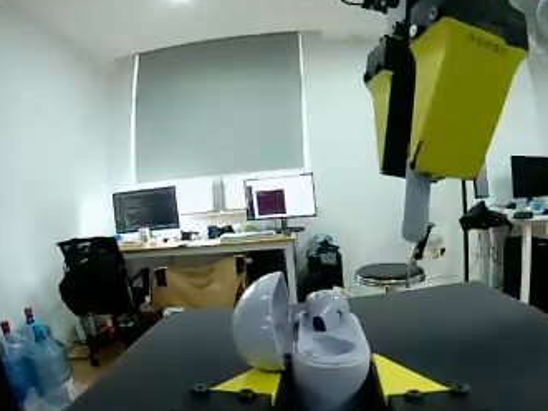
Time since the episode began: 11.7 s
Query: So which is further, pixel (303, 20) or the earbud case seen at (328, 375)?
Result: Pixel (303, 20) is the more distant one.
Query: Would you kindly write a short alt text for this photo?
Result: A small white case sits in front of the camera above a dark tabletop, with desks and computer monitors in the office behind.
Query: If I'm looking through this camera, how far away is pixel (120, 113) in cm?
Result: Depth: 304 cm.
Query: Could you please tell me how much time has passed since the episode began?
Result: 11.7 s
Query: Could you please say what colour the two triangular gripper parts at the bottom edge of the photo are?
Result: Yellow
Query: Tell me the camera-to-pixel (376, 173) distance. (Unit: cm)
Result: 284 cm from the camera.
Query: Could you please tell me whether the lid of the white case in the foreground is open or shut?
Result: The lid of the white case is open.
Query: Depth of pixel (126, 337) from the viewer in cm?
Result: Roughly 205 cm from the viewpoint.
